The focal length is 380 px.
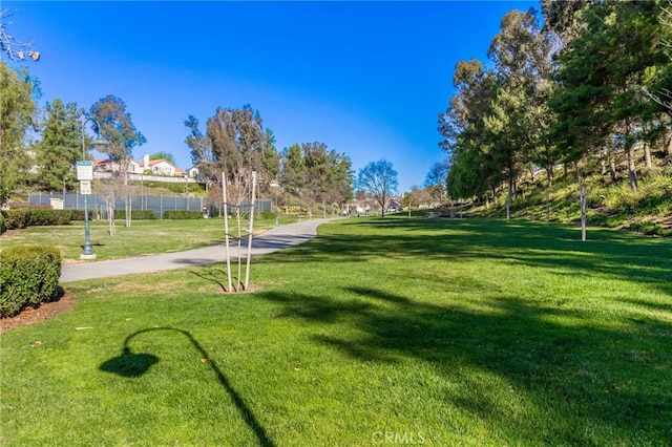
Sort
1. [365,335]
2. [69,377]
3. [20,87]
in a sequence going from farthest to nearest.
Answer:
[20,87] → [365,335] → [69,377]

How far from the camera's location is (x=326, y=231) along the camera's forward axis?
24.6 metres

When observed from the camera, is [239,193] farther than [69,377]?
Yes

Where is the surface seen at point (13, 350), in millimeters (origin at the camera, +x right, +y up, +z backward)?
(-3445, -1361, -4027)

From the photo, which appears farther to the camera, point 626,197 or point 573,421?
point 626,197

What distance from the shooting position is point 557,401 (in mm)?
2668

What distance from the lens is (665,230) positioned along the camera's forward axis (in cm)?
1443

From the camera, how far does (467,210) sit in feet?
178

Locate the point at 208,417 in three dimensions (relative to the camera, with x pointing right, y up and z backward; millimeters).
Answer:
(-892, -1354, -2639)

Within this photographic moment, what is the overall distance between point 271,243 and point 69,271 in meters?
8.44

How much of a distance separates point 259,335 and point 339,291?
2.39 meters

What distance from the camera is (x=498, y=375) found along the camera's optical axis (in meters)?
3.10

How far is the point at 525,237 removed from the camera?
15.2 meters

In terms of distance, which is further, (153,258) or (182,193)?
(182,193)

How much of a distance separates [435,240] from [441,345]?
12.2m

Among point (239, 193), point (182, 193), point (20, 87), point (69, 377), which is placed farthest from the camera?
point (182, 193)

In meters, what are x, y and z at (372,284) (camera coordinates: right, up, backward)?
(0.67, -1.14, -7.00)

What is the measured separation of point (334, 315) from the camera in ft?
16.6

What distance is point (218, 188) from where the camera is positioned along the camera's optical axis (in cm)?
3731

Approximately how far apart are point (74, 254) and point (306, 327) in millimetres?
11451

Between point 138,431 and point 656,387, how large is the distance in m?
3.70

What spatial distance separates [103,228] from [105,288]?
21.8 meters

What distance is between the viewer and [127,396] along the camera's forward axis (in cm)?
298
